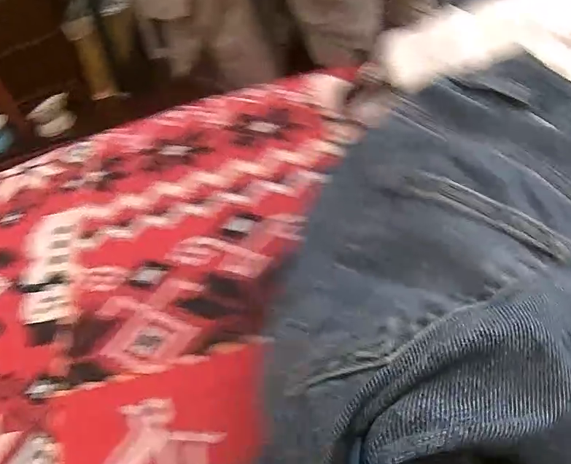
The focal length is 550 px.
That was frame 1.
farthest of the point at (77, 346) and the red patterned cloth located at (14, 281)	The red patterned cloth located at (14, 281).
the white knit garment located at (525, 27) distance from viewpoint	15.1 in.
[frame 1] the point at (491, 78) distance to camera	12.2 in.
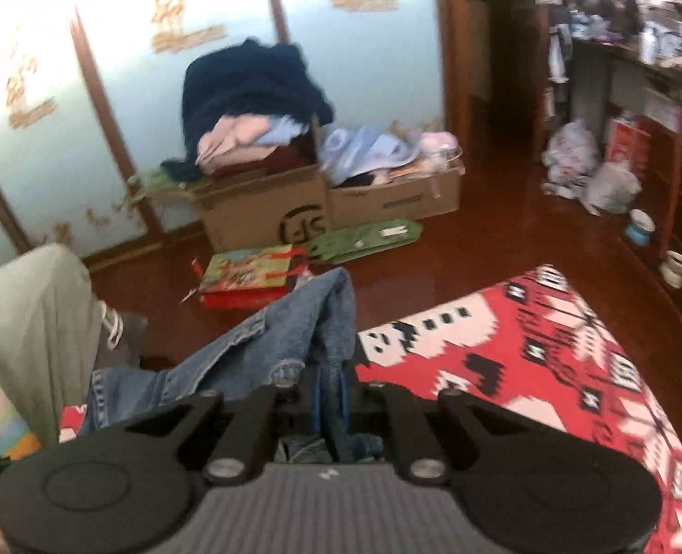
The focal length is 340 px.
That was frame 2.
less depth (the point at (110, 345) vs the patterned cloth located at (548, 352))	The patterned cloth located at (548, 352).
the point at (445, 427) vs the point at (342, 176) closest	The point at (445, 427).
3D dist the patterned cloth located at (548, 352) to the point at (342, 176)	36.7 in.
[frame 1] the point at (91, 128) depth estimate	62.9 in.
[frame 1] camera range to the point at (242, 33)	43.4 in.
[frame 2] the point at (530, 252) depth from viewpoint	42.9 in.
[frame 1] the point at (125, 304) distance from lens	14.4 in.
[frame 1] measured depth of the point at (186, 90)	64.6 in.
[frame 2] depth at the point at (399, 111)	51.3 in.
